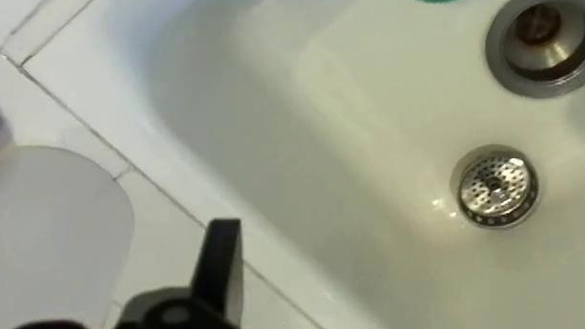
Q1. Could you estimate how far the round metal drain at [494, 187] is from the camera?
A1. about 70.5 cm

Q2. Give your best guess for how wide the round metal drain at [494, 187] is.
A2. about 8.1 cm

